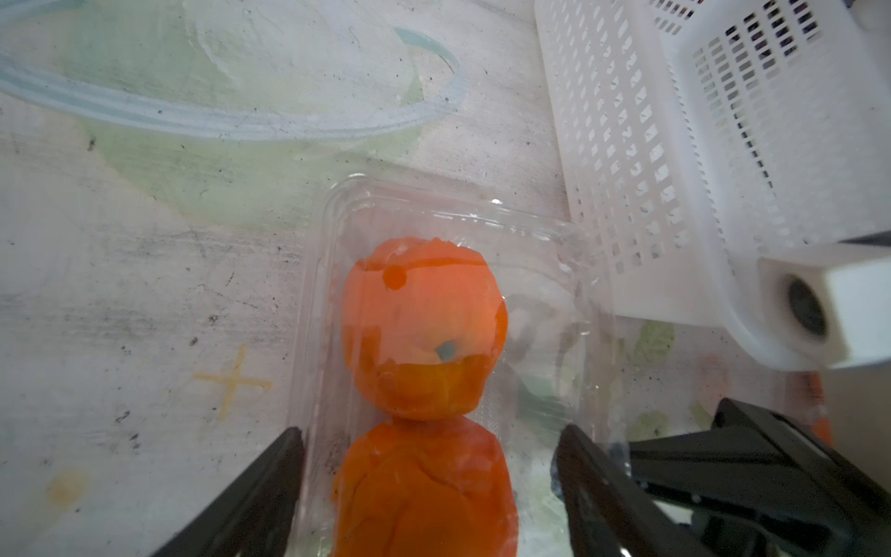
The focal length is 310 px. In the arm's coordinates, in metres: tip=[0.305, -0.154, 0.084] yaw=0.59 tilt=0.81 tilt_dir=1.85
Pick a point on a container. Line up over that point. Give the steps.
Container: at (555, 384)
Going straight down, the gripper lands at: (417, 432)
Error right in the image ≈ 0.103 m
Error up in the image ≈ 0.013 m
Image right, in the arm's axes = (cos(yaw), sin(yaw)) = (cos(0.59), sin(0.59)) = (0.831, 0.556)
Image up, in the arm's axes = (-sin(yaw), cos(yaw)) = (-0.556, 0.831)
Move = error right × image right + error up × image up = 0.103 × (0.831, 0.556) + 0.013 × (-0.556, 0.831) = (0.078, 0.068) m
New position = tip + move = (0.305, -0.154) + (0.078, 0.068) = (0.383, -0.086) m
Length of the move = √(0.078² + 0.068²) = 0.103 m
Lined up before the move (within 0.02 m)? 0.103 ≥ 0.02, so no
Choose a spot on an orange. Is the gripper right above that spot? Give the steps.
Orange: at (422, 312)
Going straight down, the gripper lands at: (417, 432)
Error right in the image ≈ 0.000 m
Error up in the image ≈ 0.042 m
Image right, in the arm's axes = (cos(yaw), sin(yaw)) = (cos(0.59), sin(0.59)) = (0.831, 0.556)
Image up, in the arm's axes = (-sin(yaw), cos(yaw)) = (-0.556, 0.831)
Move = error right × image right + error up × image up = 0.000 × (0.831, 0.556) + 0.042 × (-0.556, 0.831) = (-0.023, 0.035) m
New position = tip + move = (0.305, -0.154) + (-0.023, 0.035) = (0.282, -0.119) m
Length of the move = √((-0.023)² + 0.035²) = 0.042 m
Lined up (within 0.02 m)? 0.042 ≥ 0.02, so no
